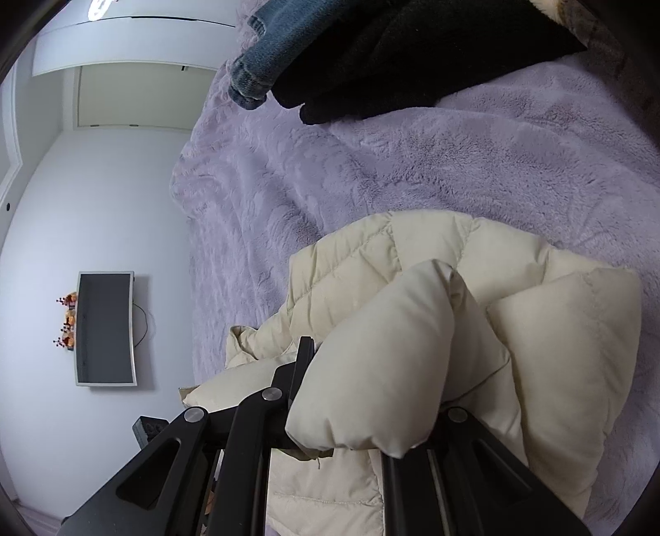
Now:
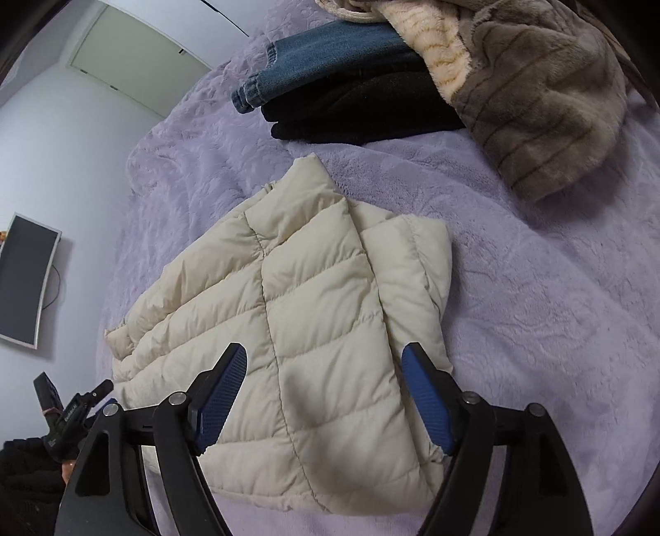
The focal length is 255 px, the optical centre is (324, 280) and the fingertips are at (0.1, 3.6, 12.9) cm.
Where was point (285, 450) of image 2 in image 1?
out of view
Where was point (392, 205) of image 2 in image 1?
[532, 215]
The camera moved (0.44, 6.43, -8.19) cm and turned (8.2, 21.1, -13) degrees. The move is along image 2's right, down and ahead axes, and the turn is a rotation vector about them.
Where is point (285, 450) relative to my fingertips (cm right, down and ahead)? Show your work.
Match in image 1: out of view, so can't triangulate
Depth ≈ 12.9 cm
Right of the camera ≈ -2.3 cm
Down from the camera ≈ 10.3 cm
Offset = (right, down, depth) - fingertips = (-2.3, 10.3, 12.9) - (0.1, 3.6, 12.9) = (-2.4, 6.7, 0.0) cm
If I closed now, would that point be between the fingertips? no
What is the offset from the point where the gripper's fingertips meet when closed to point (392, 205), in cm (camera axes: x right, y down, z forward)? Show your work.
Match in image 1: (532, 215)
Lens distortion: large, but it mostly cancels out here
Without the rotation = (532, 215) rotated by (-8.2, -21.1, 13) degrees = (410, 290)
Parallax in y = 290 - 205 = 85 px
Pixels from centre = 290 - 280 = 10 px
Depth = (focal length · move down - pixels from centre · move ahead) / parallax = (255 · 6.43 - 10 · (-8.19)) / 85 = (1639.65 - (-81.9)) / 85 = 1721.55 / 85 = 20.3 cm
Right of the camera ≈ 5.7 cm
Down from the camera ≈ -6.4 cm
Offset = (right, down, depth) - fingertips = (5.7, -6.4, 20.3) - (0.1, 3.6, 12.9) = (5.6, -10.0, 7.4) cm
If I closed now, would that point be between the fingertips? no
